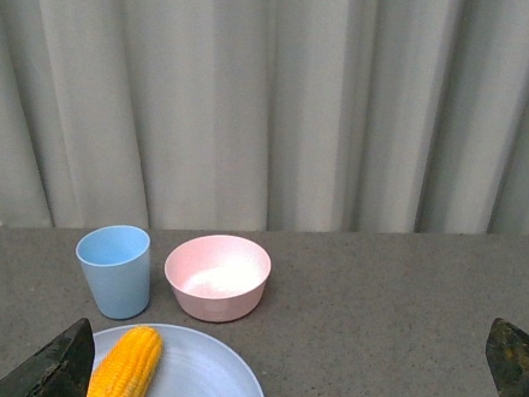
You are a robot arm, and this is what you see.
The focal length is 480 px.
**Question:** In which vertical direction within the image would the gripper move away from the corn near (119, 380)?
**Answer:** up

**Question:** If the gripper wants to steer clear of the corn near (119, 380), which way should it move laterally?
**Answer:** right

